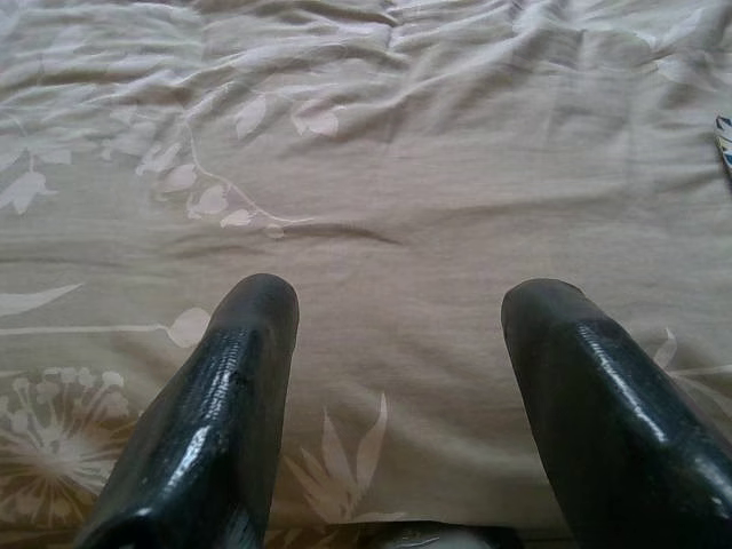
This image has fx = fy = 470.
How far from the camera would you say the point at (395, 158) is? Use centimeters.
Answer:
About 27.4 centimeters.
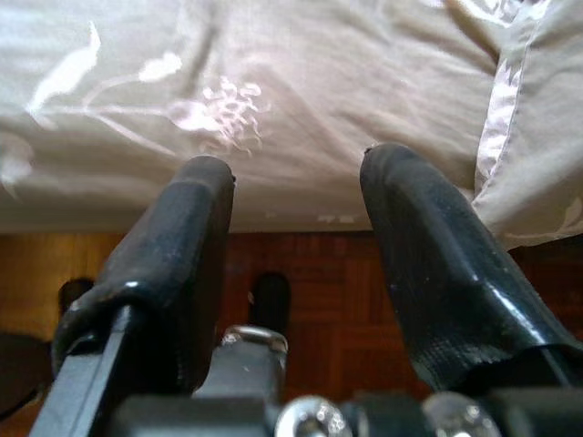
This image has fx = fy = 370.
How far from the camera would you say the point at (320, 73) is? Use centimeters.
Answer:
About 26.8 centimeters.
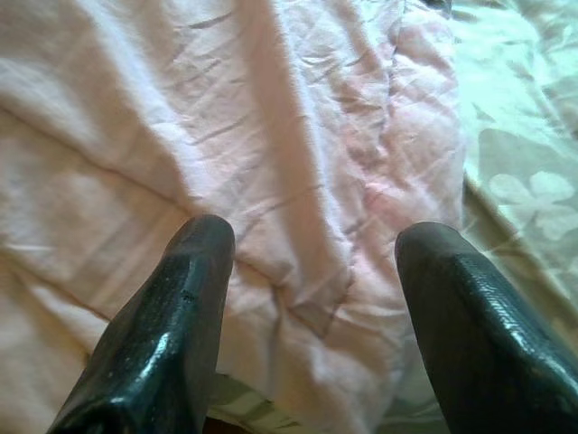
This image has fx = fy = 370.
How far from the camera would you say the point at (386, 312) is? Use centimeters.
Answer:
About 16.8 centimeters.
